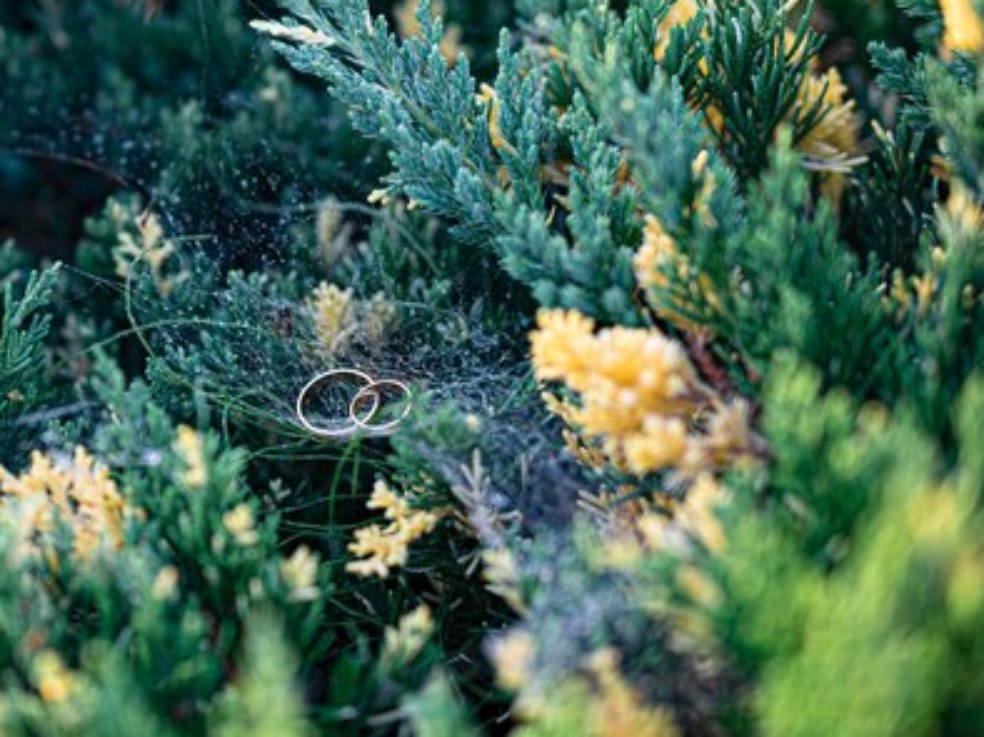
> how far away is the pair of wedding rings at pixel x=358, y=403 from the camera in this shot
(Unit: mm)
I'd say 654 mm.
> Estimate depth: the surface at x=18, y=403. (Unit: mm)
About 652 mm from the camera.
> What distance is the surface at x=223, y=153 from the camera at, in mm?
Maybe 740 mm.
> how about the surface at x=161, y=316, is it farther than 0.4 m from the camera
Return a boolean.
True
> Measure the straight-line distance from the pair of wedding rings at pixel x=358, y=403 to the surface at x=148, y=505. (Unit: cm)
Close to 10.2 cm.
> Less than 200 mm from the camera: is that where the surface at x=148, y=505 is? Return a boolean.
False
